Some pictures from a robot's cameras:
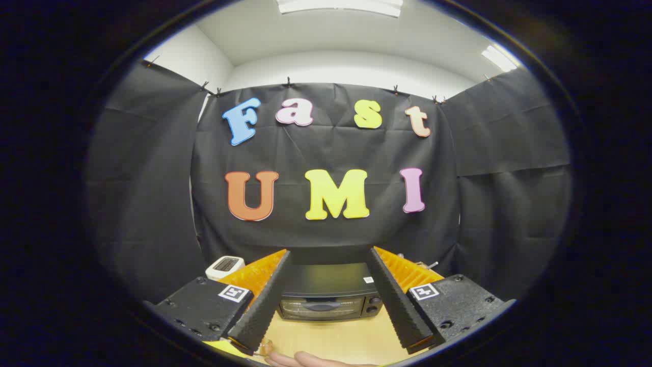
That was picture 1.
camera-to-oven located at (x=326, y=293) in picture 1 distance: 38.4 cm
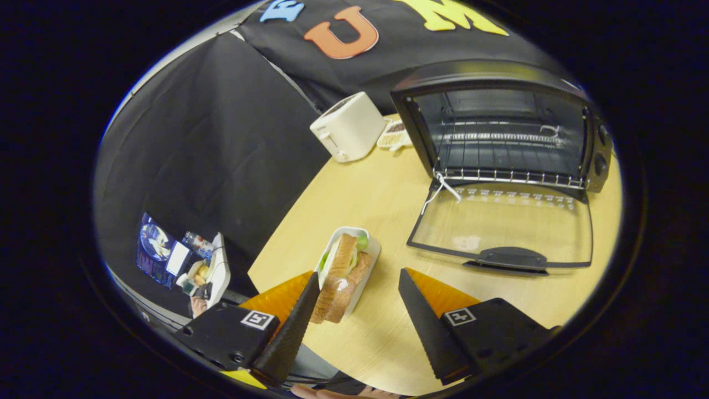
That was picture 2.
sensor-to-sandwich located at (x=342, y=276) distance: 14.3 cm
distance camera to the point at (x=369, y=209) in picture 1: 86.7 cm
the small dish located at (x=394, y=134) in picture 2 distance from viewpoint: 43.8 cm
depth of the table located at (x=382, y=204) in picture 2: 33.8 cm
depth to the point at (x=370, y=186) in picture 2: 39.7 cm
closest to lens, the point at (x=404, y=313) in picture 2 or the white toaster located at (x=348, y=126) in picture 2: the point at (x=404, y=313) in picture 2
